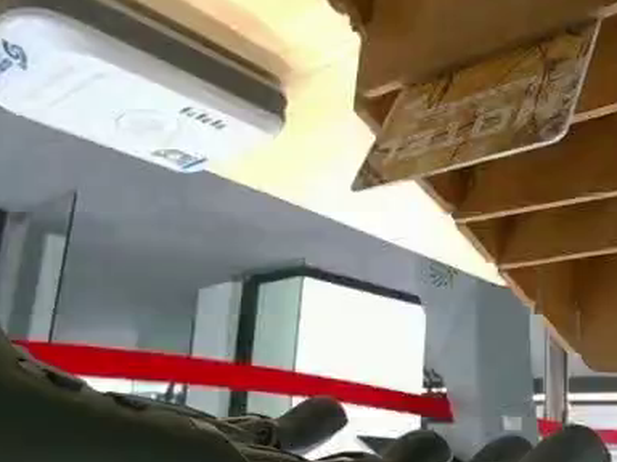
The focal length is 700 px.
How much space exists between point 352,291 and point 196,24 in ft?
11.947

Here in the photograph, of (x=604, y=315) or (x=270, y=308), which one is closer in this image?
(x=604, y=315)

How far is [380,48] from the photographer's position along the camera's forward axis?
0.631 ft

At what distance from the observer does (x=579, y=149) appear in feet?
0.622

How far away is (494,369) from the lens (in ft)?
4.744

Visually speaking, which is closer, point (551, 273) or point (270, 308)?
point (551, 273)

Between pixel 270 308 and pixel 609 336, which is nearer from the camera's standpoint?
pixel 609 336

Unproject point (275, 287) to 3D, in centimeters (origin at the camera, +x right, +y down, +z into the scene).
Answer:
(-16.8, 31.9, 393.6)

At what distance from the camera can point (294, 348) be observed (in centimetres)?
363.0

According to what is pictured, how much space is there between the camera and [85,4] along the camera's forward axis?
297 millimetres

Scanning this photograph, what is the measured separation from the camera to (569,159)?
190 millimetres

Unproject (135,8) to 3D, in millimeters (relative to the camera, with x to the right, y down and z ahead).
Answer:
(-71, -94, 315)

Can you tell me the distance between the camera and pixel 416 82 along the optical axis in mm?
181

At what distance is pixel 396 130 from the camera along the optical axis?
0.556ft

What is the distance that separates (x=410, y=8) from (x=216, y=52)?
0.524 feet

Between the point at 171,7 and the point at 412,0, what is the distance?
15.0 cm

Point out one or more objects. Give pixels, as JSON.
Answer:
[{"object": "card", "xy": [484, 108]}]

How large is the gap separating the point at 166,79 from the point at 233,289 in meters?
3.967
